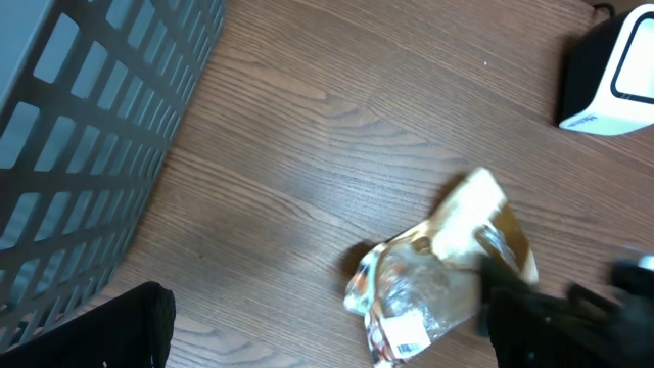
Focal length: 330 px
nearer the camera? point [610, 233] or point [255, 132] point [255, 132]
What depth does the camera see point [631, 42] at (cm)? 34.0
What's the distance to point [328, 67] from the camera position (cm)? 37.9
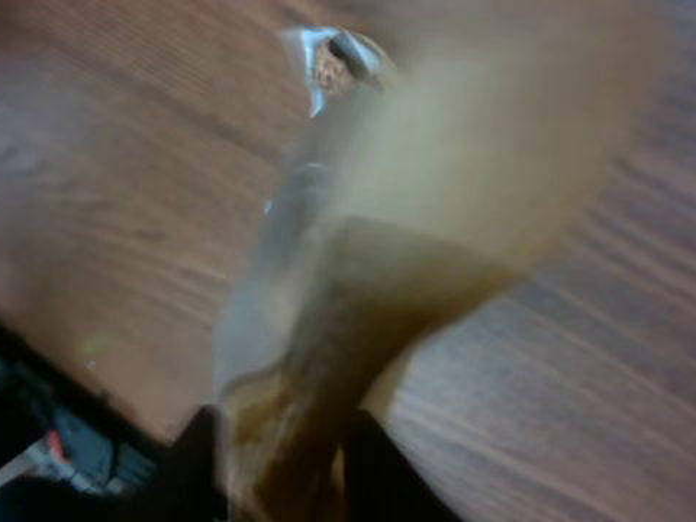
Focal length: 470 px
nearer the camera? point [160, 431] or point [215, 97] point [215, 97]
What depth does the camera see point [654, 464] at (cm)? 23.8
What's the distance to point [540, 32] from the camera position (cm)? 18.9
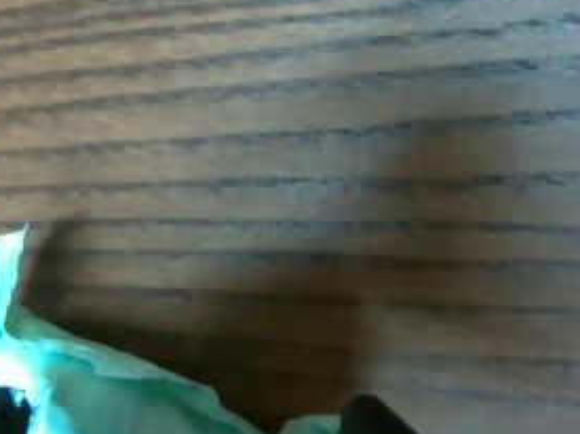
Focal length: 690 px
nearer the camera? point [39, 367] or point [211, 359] point [39, 367]
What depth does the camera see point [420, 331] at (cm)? 12.6
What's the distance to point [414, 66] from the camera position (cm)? 12.2
